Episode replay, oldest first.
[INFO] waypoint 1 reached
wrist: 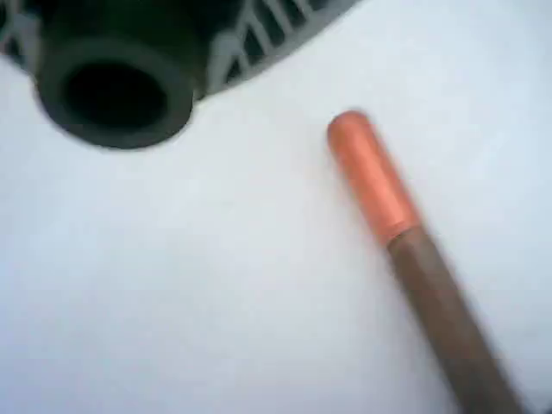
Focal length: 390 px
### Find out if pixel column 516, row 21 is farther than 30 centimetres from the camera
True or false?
False.

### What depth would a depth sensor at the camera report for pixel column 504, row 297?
20.7 centimetres.

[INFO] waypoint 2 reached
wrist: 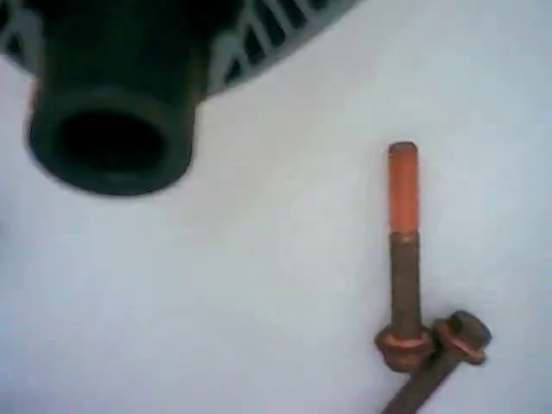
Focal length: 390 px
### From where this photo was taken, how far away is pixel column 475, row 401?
22.5 centimetres.

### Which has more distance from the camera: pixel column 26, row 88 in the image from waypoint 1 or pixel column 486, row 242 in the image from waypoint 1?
Pixel column 486, row 242 in the image from waypoint 1, it's more distant.

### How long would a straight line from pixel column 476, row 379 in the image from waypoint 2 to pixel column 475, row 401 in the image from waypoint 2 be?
My estimate is 1.2 centimetres.

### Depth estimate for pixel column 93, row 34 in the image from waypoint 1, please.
The camera is 5.7 centimetres from pixel column 93, row 34 in the image from waypoint 1.

